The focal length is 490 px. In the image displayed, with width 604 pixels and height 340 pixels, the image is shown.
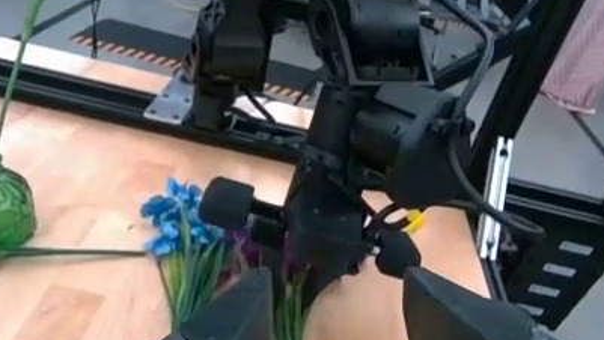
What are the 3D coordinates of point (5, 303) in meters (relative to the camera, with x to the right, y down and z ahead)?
(-0.242, 0.108, 0.382)

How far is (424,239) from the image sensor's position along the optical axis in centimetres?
58.2

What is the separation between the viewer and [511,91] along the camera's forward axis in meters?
0.59

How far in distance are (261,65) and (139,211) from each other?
23.0 centimetres

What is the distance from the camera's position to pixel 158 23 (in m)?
3.48

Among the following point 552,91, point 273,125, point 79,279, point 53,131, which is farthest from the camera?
point 552,91

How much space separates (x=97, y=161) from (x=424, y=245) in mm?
397

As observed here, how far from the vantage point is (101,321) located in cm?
38.8

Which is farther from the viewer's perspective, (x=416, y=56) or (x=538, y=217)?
(x=538, y=217)

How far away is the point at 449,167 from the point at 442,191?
0.02m

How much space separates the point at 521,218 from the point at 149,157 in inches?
19.81

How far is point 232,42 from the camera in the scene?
573mm

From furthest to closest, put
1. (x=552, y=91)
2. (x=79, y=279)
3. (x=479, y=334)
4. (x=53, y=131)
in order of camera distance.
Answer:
1. (x=552, y=91)
2. (x=53, y=131)
3. (x=79, y=279)
4. (x=479, y=334)

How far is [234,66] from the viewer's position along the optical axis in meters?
0.59

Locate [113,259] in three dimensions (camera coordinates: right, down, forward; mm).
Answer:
(-177, 84, 448)

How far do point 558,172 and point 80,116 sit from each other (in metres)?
2.86

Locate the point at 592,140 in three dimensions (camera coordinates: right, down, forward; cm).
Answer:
(197.6, -19.6, 335.9)

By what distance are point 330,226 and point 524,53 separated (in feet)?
1.18

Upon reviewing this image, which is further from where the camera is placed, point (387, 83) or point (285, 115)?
point (285, 115)

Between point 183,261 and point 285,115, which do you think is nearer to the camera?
point 183,261

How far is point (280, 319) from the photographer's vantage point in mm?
407

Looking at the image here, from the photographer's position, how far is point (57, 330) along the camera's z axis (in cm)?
37.2

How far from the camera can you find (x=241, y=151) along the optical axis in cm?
65.5
